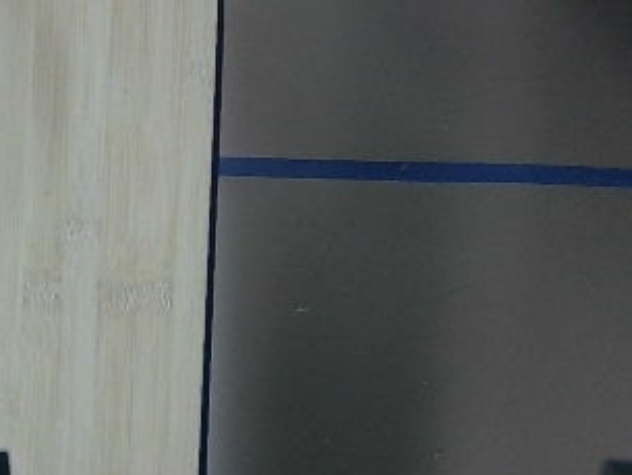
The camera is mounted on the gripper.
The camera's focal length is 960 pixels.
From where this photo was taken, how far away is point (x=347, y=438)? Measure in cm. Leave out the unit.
52.3
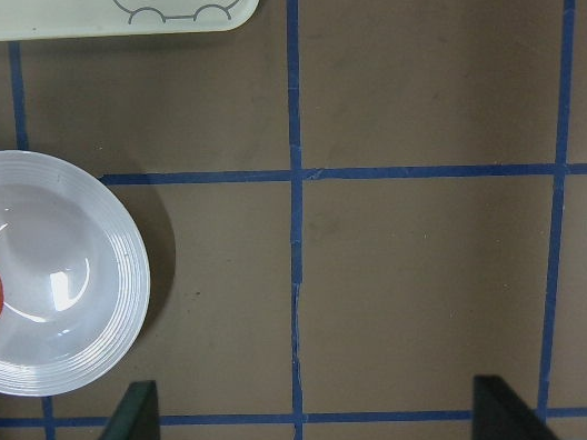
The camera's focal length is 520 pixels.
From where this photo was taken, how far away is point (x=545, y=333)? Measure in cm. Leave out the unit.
50.6
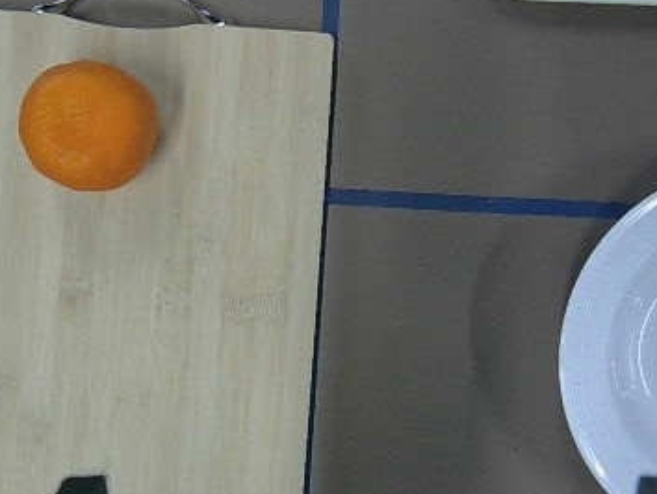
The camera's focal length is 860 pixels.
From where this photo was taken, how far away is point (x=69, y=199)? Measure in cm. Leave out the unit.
50.1
